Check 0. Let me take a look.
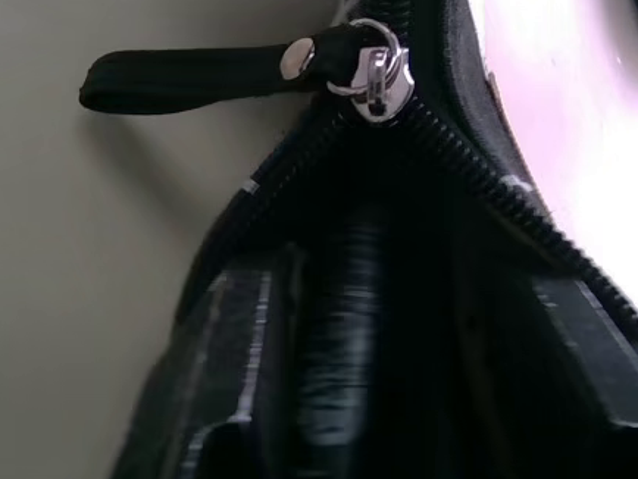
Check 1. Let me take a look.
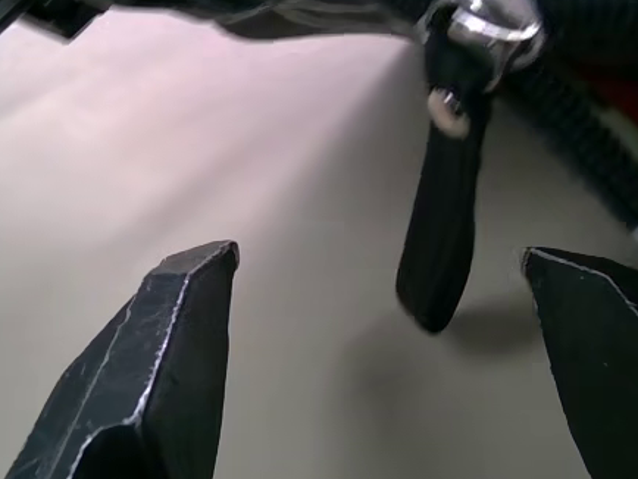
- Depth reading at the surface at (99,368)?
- approximately 2.6 inches
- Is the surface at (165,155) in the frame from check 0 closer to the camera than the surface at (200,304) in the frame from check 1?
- no
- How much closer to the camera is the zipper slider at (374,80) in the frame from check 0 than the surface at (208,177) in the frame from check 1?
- 3.5 inches
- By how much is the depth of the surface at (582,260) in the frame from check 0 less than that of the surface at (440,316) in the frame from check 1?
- 1.1 inches
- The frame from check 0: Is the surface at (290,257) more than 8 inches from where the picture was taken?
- no
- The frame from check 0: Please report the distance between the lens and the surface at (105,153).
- approximately 4.8 inches
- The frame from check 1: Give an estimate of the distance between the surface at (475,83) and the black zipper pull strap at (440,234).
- approximately 1.0 inches
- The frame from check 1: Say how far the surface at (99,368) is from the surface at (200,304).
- approximately 0.6 inches
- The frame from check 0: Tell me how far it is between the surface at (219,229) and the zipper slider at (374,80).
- approximately 1.2 inches
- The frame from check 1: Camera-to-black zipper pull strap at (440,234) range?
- approximately 3.6 inches
